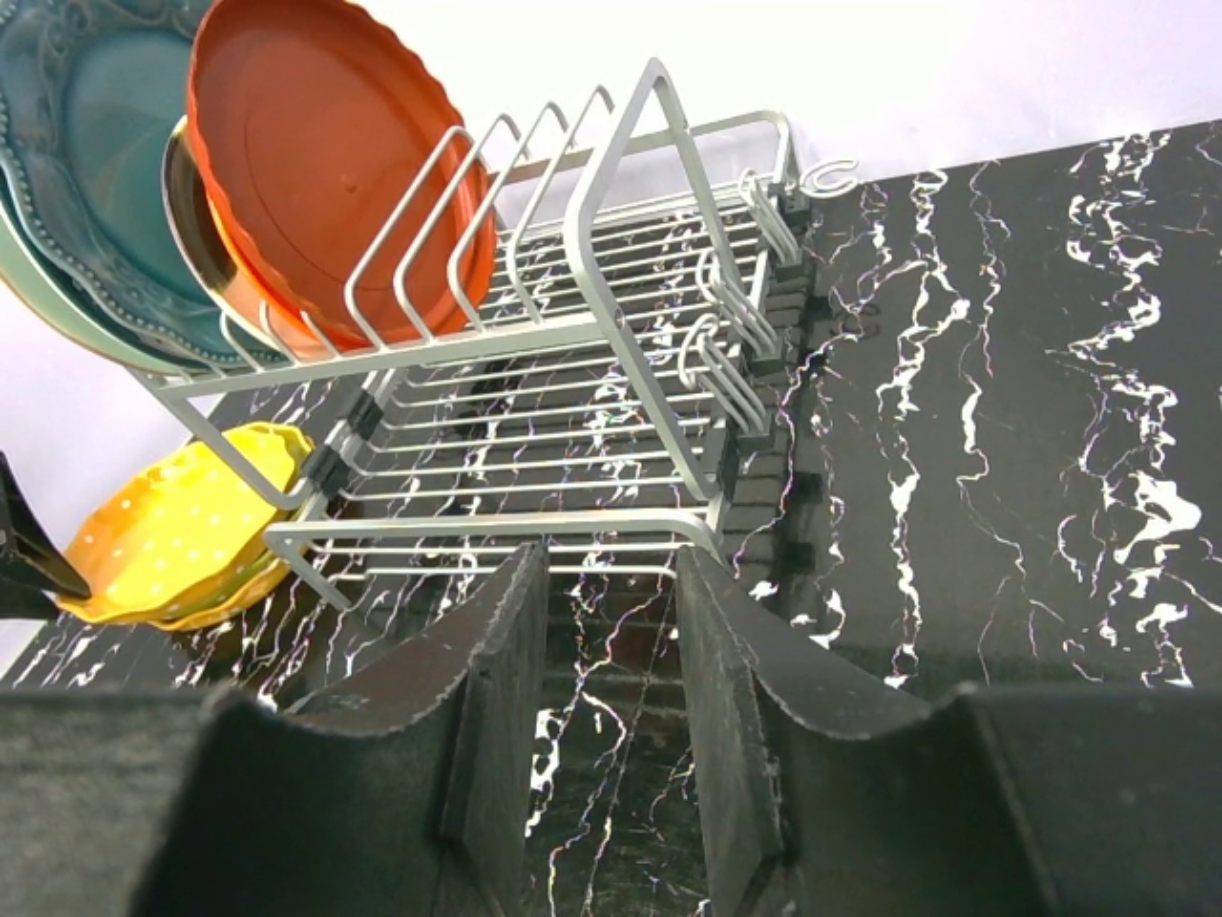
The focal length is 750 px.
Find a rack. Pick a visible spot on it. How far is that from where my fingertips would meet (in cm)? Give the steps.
Where the fingertips would meet: at (609, 564), depth ≈ 14.9 cm
Rack: at (440, 444), depth ≈ 62.7 cm
Forward = object depth − fingertip depth = 62.7 − 14.9 = 47.8 cm
Right of the fingertips ≈ -14.8 cm
Down from the fingertips ≈ -3.8 cm
Straight-line distance = √(forward² + right² + down²) = √(47.8² + (-14.8)² + (-3.8)²) = 50.2 cm
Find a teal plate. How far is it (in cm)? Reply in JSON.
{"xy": [90, 67], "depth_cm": 33.6}
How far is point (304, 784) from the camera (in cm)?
4.4
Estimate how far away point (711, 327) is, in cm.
38.7
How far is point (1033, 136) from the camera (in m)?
0.590
